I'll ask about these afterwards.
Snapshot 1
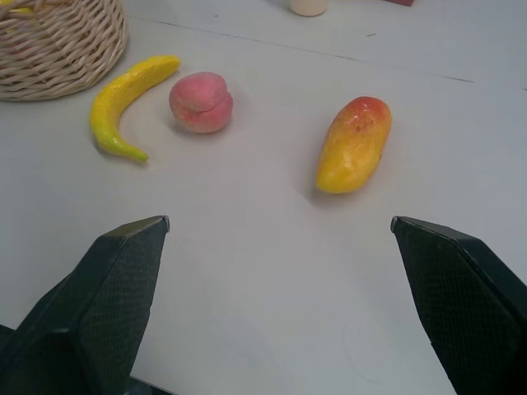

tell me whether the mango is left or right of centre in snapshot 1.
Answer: Right.
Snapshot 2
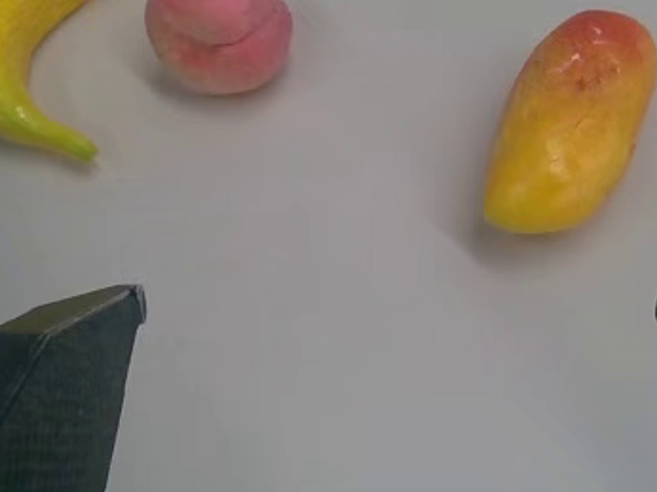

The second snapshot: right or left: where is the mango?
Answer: Right.
